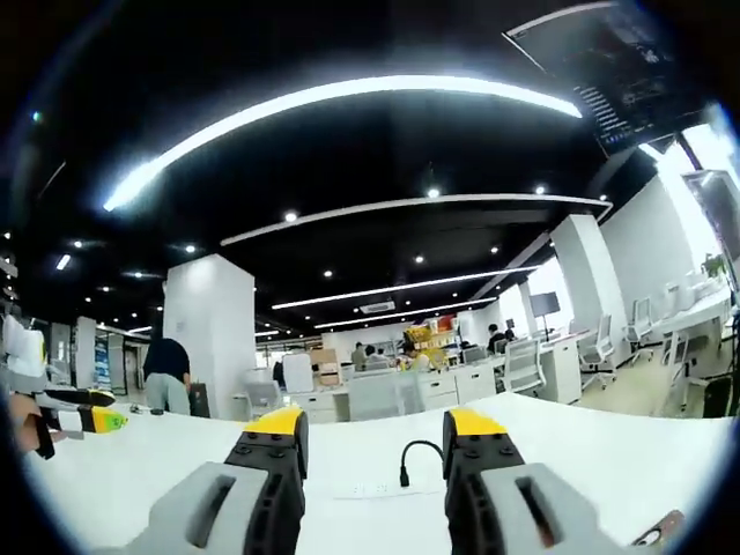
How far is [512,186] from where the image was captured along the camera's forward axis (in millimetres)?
2686

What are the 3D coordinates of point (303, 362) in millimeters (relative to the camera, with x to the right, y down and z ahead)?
(-713, 702, 2356)

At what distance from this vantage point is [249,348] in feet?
10.362

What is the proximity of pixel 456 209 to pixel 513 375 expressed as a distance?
2307mm

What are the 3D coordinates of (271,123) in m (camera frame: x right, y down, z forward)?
(-0.913, -1.524, 1.647)

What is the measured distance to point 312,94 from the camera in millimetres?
1078

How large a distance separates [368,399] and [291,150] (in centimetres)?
227.5

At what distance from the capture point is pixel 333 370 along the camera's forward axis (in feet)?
10.145

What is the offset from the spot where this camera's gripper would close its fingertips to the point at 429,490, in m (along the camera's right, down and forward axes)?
(0.084, 0.282, 0.181)

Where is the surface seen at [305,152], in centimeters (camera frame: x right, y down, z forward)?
(-66.9, -140.3, 206.0)

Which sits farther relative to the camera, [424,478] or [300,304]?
[300,304]

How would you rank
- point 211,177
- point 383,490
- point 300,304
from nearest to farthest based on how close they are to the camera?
point 383,490 → point 211,177 → point 300,304

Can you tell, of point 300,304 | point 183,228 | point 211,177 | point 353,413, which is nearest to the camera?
point 353,413

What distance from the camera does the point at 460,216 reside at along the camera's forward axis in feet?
10.949

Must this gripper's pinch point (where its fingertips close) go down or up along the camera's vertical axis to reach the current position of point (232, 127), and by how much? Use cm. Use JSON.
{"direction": "up", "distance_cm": 115.4}

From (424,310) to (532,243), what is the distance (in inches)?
111.30

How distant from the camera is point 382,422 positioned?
2.802 ft

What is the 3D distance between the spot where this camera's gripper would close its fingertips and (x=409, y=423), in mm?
774

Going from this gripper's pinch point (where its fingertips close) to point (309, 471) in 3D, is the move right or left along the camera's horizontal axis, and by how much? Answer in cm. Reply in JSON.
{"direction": "left", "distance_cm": 15.9}

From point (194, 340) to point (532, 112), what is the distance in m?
4.513

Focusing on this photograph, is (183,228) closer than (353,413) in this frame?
No

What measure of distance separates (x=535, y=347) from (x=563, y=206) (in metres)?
2.659

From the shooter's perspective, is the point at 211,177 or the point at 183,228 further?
the point at 183,228

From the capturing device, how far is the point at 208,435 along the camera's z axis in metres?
0.654

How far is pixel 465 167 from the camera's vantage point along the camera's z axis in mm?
2419

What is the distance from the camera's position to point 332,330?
17.523 ft

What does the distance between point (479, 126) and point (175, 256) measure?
14.595 ft
